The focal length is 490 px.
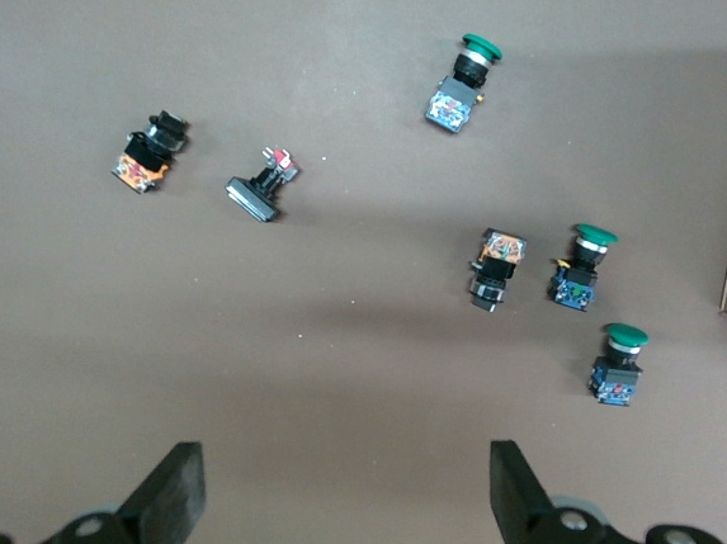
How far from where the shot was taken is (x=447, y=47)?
439 millimetres

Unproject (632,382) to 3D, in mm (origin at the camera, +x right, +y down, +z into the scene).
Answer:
(267, 109, 475)

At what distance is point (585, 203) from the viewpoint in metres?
0.464

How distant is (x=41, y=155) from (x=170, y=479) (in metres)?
0.479

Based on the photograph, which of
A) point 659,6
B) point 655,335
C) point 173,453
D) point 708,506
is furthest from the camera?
point 708,506

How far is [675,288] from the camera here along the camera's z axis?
47.7 cm

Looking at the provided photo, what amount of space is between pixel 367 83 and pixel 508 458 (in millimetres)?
392

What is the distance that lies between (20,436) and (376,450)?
412 mm

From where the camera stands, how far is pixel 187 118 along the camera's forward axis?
0.470m

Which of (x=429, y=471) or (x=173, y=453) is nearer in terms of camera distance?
(x=173, y=453)

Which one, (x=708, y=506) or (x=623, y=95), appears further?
(x=708, y=506)

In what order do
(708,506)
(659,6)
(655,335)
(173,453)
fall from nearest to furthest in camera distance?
(173,453) < (659,6) < (655,335) < (708,506)

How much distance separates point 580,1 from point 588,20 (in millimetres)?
17

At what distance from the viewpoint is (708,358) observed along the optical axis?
1.615 feet

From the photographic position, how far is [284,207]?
0.485 meters

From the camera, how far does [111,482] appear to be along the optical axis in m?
0.581

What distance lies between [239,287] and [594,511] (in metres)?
0.471

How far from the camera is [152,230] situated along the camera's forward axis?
19.70 inches

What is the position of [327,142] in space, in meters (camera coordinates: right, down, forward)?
(-0.033, -0.122, 0.467)

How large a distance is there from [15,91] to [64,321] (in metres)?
0.232

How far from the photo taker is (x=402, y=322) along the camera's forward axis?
506mm

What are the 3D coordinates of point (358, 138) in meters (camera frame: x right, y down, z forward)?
(-0.005, -0.125, 0.465)

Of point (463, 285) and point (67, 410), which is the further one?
point (67, 410)
